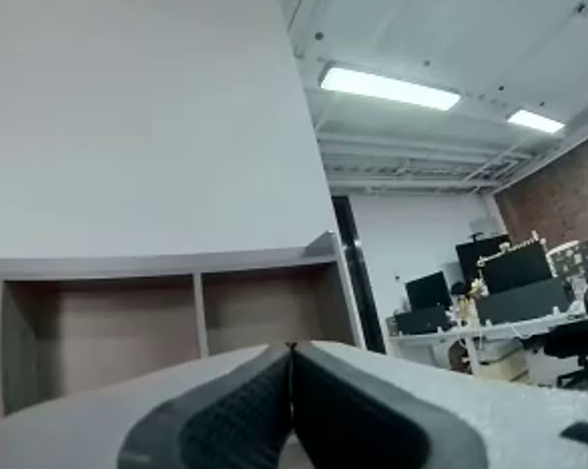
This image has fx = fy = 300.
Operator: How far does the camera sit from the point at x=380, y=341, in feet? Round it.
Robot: 12
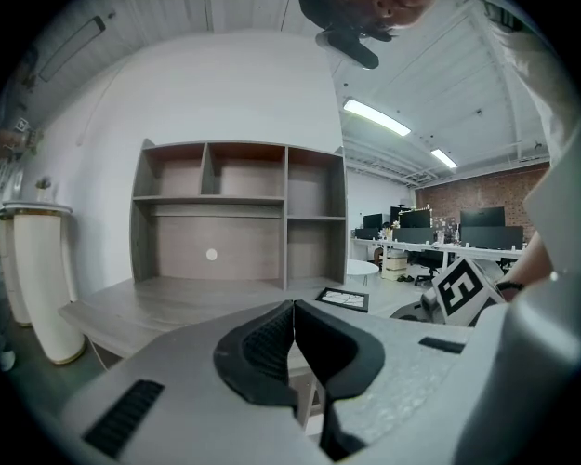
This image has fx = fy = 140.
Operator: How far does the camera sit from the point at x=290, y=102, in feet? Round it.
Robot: 2
